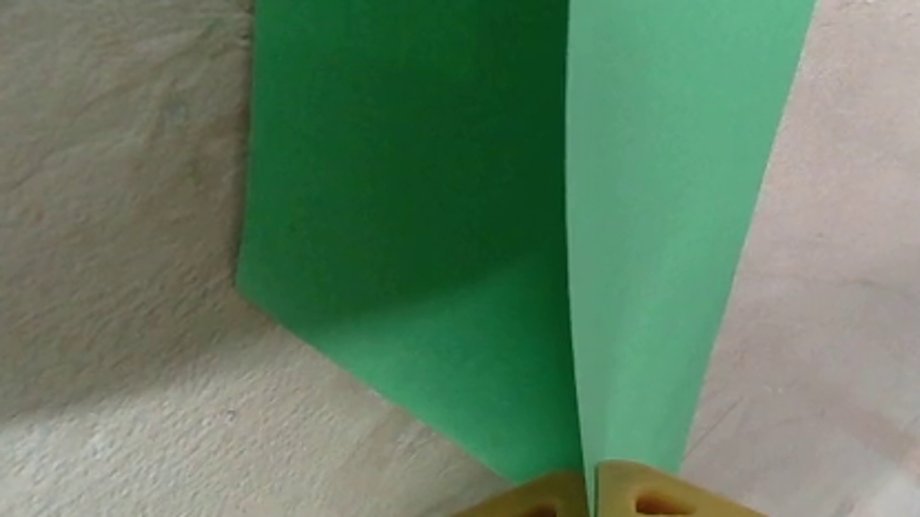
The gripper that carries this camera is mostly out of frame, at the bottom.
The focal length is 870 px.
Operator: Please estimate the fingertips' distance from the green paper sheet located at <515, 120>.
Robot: 4.2 centimeters
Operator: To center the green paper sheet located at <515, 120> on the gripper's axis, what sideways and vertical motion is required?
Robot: left by 0.7 centimeters and up by 4.1 centimeters
